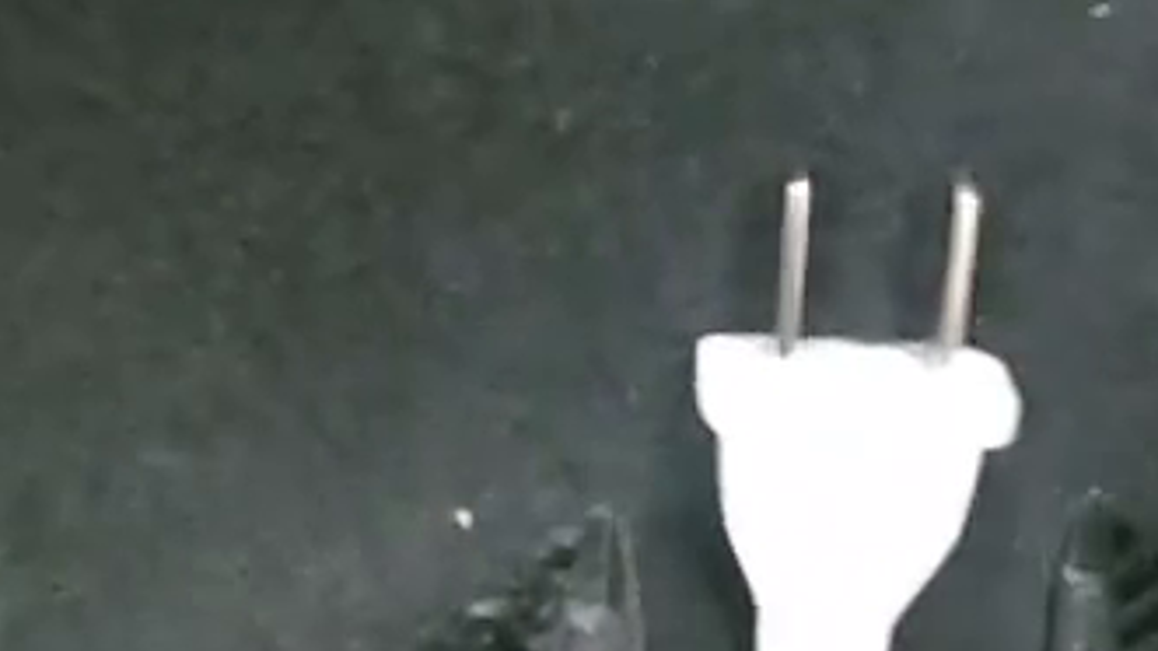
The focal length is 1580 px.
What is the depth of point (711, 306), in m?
0.121
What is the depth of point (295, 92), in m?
0.112
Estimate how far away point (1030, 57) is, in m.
0.117
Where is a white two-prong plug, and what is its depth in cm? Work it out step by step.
Location: (851, 442)
Opposite edges: (723, 500), (979, 461)
Span in the image = √((979 - 723)² + (500 - 461)²) = 259 px
True span ≈ 2.0 cm
Distance from the camera = focal length × true span / span in the image = 1580 × 2.0 / 259 = 12.2 cm
